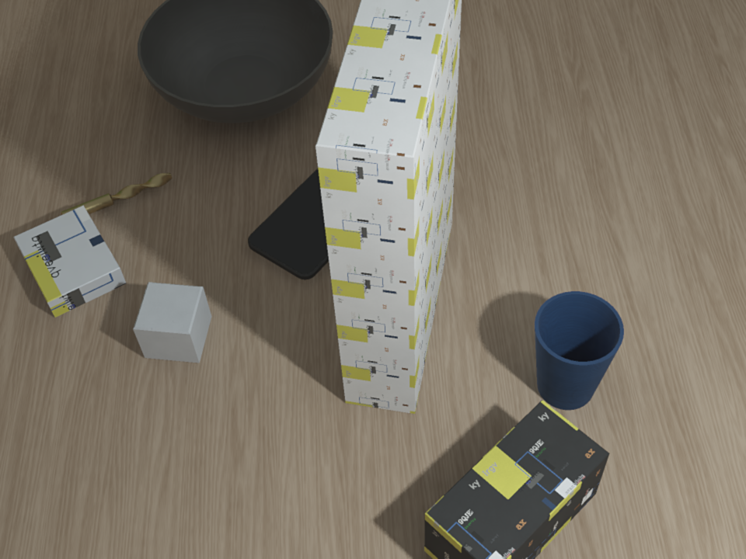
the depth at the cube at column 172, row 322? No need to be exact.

0.86 metres from the camera.

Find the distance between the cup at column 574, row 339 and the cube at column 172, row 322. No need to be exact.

About 0.34 metres, straight-line.

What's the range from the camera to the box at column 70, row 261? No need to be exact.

Its depth is about 0.93 metres.

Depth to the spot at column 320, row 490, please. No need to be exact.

I'd say 0.82 metres.

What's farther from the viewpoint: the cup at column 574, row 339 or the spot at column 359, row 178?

That's the cup at column 574, row 339.

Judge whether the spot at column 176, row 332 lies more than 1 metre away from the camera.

No.

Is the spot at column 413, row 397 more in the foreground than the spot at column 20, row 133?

Yes.

